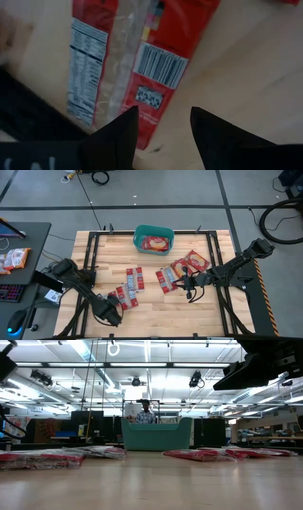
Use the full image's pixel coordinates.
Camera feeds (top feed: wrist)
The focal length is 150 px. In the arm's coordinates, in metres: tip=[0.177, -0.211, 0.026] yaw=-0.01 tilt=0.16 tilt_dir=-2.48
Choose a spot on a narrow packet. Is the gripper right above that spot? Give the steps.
Narrow packet: at (141, 61)
Going straight down, the gripper lands at: (167, 101)
Gap right in the picture ≈ -0.020 m
Gap up in the picture ≈ 0.031 m
Picture right, in the arm's axes = (cos(yaw), sin(yaw)) = (cos(-0.01), sin(-0.01)) = (1.000, -0.010)
Picture up, in the arm's axes = (-sin(yaw), cos(yaw)) = (0.010, 1.000)
Move = gap right × picture right + gap up × picture up = -0.020 × (1.000, -0.010) + 0.031 × (0.010, 1.000) = (-0.020, 0.031) m
Target = tip + move = (0.177, -0.211) + (-0.020, 0.031) = (0.157, -0.180) m
Length of the move = √((-0.020)² + 0.031²) = 0.037 m
Lined up (within 0.02 m)? 0.037 ≥ 0.02, so no
